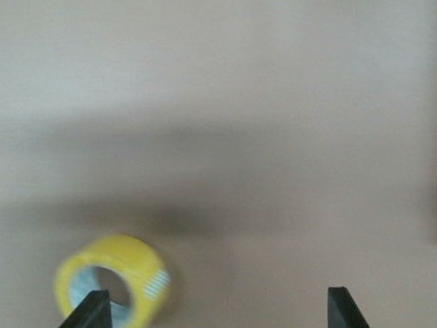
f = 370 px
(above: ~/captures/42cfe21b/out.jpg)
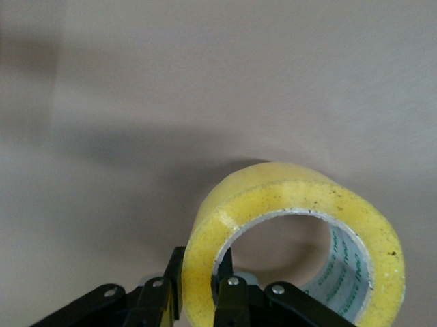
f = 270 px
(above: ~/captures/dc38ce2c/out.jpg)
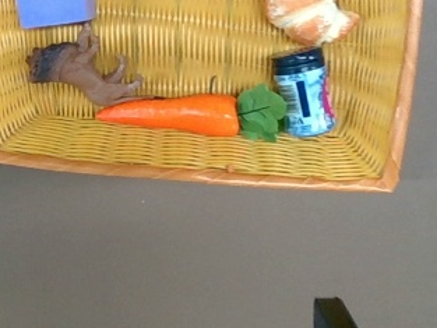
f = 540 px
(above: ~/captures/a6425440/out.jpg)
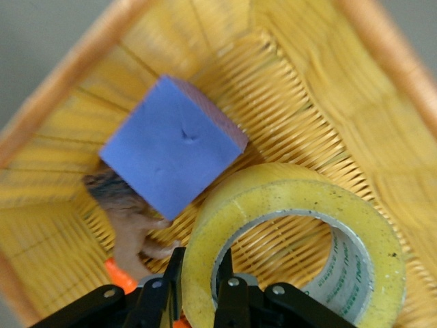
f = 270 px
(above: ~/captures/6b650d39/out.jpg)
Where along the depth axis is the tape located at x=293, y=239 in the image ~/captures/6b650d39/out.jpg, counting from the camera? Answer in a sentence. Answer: I'd say 20.5 cm.
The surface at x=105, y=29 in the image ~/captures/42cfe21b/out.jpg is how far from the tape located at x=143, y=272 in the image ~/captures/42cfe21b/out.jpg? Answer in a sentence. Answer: I get 24.9 cm.
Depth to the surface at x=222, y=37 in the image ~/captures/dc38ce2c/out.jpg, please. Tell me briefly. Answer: Approximately 17.1 cm.
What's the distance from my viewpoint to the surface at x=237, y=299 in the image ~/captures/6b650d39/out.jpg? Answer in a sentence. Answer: It's about 10.3 cm away.
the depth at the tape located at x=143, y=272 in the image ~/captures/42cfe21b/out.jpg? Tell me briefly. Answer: About 36.6 cm from the camera.
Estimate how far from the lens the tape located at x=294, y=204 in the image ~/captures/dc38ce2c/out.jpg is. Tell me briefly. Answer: 12.2 cm, roughly.
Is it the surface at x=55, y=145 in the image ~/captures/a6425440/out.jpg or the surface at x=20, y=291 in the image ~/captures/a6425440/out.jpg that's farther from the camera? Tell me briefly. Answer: Probably the surface at x=20, y=291 in the image ~/captures/a6425440/out.jpg.
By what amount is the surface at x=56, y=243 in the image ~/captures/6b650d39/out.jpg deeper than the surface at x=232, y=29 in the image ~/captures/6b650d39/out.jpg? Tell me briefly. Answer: Around 4.3 cm, I think.
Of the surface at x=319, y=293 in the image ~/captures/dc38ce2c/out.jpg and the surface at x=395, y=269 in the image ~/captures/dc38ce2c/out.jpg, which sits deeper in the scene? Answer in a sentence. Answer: The surface at x=319, y=293 in the image ~/captures/dc38ce2c/out.jpg is deeper.
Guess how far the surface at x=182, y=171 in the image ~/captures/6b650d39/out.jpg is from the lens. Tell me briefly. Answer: Roughly 14.8 cm.
